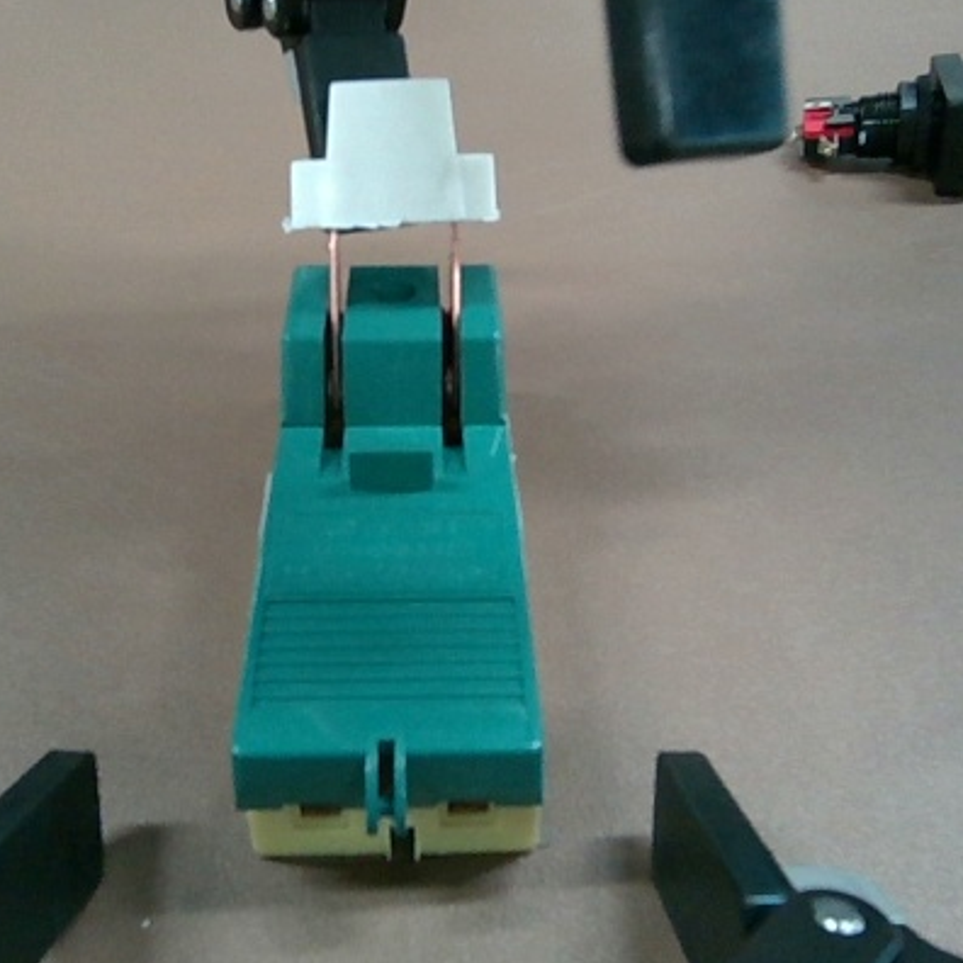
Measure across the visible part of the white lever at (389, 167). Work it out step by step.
True size ≈ 2.8 cm
Opposite edges: (384, 78), (393, 226)
Apparent size = √((393 − 384)² + (226 − 78)²) = 148 px
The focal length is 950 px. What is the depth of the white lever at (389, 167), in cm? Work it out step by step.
Depth = focal length × true size / apparent size = 950 × 2.8 / 148 = 18.0 cm
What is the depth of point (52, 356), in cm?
25.0
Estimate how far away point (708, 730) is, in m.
0.162
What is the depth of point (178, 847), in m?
0.146
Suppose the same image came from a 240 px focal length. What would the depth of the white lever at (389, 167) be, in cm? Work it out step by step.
Depth = focal length × true size / apparent size = 240 × 2.8 / 148 = 4.5 cm
